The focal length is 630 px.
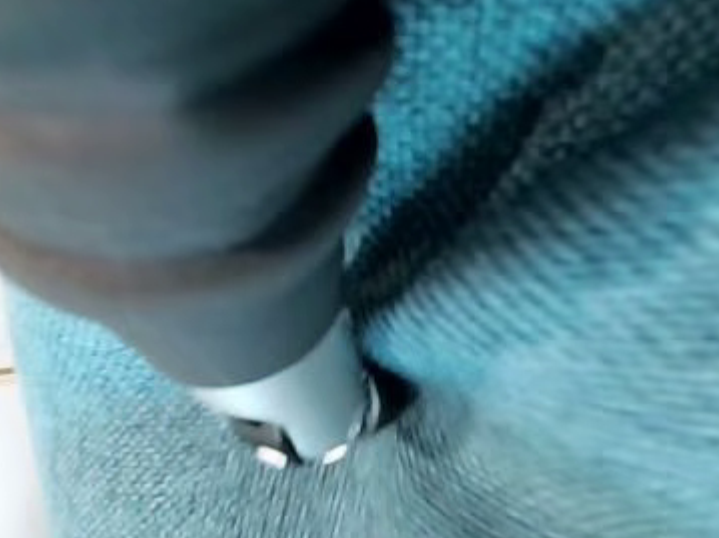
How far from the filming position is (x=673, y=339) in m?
0.067

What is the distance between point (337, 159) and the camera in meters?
0.075

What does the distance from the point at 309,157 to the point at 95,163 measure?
2.0 cm

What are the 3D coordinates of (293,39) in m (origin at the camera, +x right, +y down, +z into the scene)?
(-0.006, -0.020, 0.058)

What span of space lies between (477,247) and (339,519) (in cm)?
5.7

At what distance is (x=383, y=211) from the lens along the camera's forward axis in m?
0.100

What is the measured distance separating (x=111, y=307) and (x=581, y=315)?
0.183 feet

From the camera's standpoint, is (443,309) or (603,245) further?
(443,309)

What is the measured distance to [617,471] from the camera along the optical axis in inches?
3.06

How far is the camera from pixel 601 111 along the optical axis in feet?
0.244

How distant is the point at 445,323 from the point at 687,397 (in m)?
0.035

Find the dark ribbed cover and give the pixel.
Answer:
(153,91)

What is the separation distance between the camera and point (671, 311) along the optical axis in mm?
66

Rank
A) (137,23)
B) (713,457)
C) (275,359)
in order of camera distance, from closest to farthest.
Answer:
(137,23) → (713,457) → (275,359)

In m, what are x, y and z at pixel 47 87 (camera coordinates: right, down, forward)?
(-0.024, -0.014, 0.052)

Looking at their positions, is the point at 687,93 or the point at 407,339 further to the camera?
the point at 407,339

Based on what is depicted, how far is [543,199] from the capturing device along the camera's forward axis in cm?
7.8

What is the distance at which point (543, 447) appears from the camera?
0.287 ft
